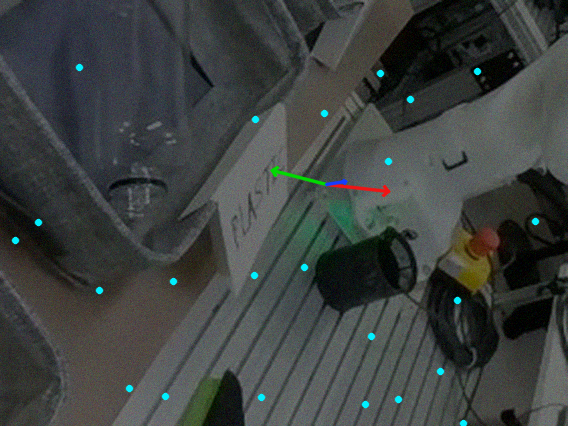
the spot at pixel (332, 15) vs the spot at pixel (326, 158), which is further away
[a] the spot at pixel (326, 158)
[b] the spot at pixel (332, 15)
a
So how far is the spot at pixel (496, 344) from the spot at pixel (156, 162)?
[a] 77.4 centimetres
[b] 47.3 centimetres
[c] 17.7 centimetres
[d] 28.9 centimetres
a
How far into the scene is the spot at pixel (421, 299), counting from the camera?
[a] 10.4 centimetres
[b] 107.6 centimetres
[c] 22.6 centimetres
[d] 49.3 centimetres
b
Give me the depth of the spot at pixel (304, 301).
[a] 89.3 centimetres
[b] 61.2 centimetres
a
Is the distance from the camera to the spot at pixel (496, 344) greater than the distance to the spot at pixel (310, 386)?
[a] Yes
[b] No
a
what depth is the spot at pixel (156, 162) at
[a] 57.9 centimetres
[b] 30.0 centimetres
a
